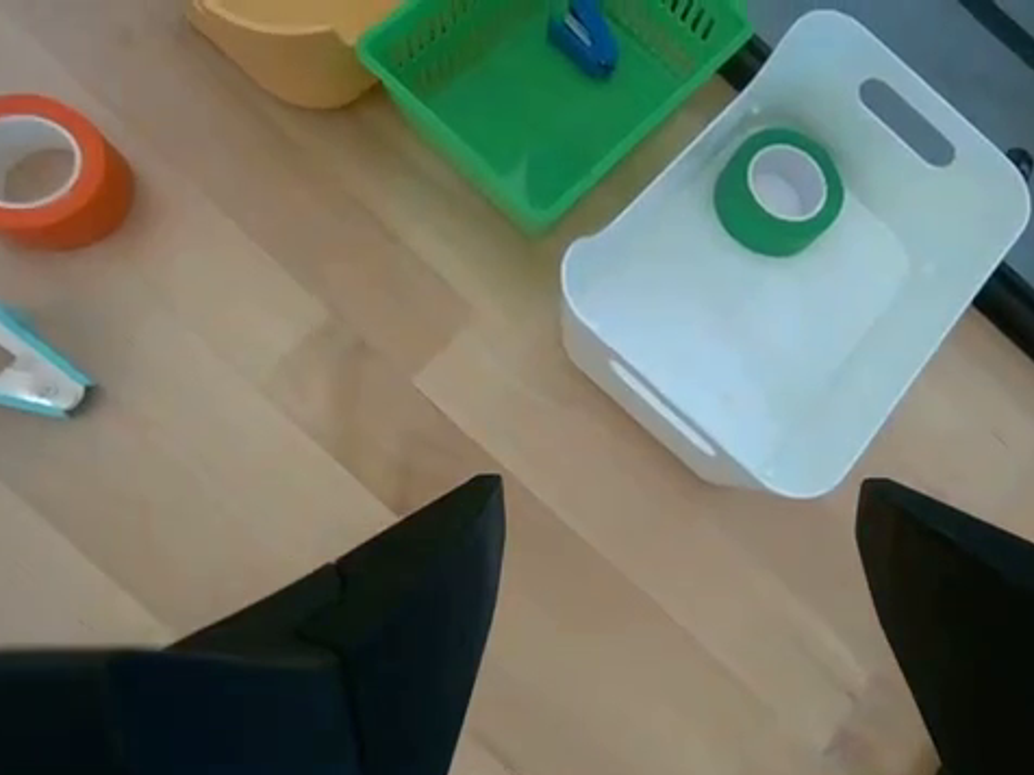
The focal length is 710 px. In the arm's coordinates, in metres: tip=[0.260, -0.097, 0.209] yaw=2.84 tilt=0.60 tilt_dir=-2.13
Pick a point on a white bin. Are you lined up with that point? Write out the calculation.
White bin: at (885, 326)
Spot straight below the gripper: (560, 532)
Gap right in the image ~ 0.166 m
Gap up in the image ~ 0.106 m
Image right, in the arm's axes = (cos(yaw), sin(yaw)) = (cos(2.84), sin(2.84)) = (-0.955, 0.297)
Image up, in the arm's axes = (-sin(yaw), cos(yaw)) = (-0.297, -0.955)
Move = gap right * image right + gap up * image up = 0.166 * (-0.955, 0.297) + 0.106 * (-0.297, -0.955) = (-0.190, -0.052) m
New position = tip + move = (0.260, -0.097) + (-0.190, -0.052) = (0.070, -0.149) m
Distance to move = sqrt((-0.190)**2 + (-0.052)**2) = 0.197 m
Lined up (within 0.02 m)? 0.197 >= 0.02, so no
